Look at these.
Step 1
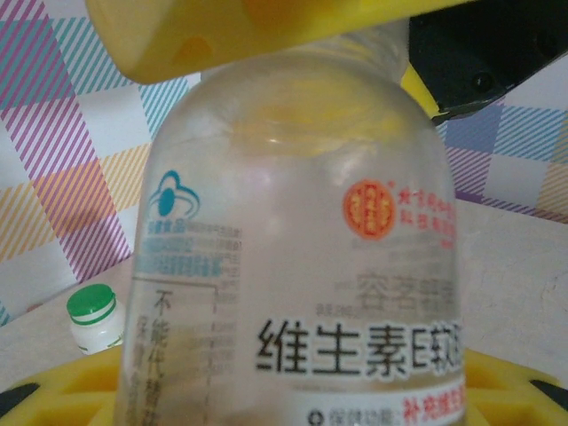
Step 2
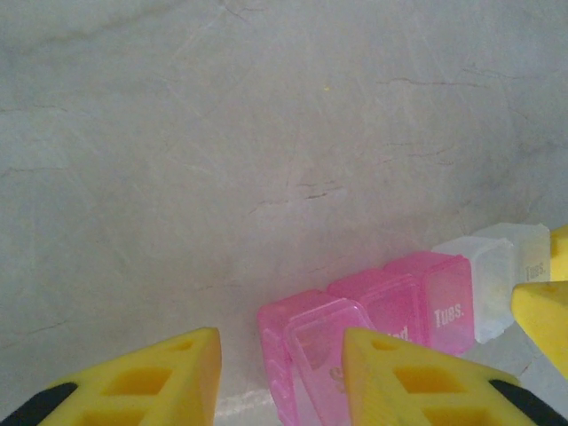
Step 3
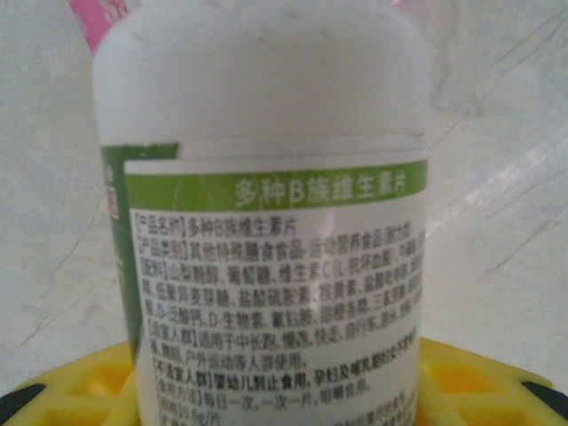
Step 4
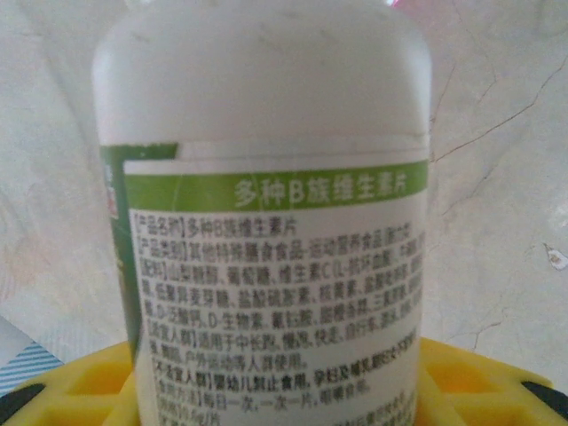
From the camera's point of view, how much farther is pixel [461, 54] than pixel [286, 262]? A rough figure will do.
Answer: Pixel [461, 54] sits 0.05 m further back.
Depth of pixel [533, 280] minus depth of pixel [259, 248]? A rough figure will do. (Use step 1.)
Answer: Around 0.40 m, I think.
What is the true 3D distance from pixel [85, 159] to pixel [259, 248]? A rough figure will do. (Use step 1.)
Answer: The distance is about 0.51 m.
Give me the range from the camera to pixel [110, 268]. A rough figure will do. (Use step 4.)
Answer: That's 0.26 m.
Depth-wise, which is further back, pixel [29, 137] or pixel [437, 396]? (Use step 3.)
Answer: pixel [29, 137]
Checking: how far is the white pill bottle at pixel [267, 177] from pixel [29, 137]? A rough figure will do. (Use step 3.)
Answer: 0.11 m or so.
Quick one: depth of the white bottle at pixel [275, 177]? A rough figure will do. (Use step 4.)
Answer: 0.04 m.
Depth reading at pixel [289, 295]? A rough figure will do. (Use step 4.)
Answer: Its depth is about 0.04 m.
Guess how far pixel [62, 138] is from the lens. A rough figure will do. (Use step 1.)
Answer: Around 0.45 m.
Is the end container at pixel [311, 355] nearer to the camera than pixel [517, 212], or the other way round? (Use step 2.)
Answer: It's the end container at pixel [311, 355].
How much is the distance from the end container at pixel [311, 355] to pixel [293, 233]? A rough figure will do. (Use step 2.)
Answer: ~0.04 m
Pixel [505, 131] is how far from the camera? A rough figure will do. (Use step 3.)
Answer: Somewhere near 0.11 m.
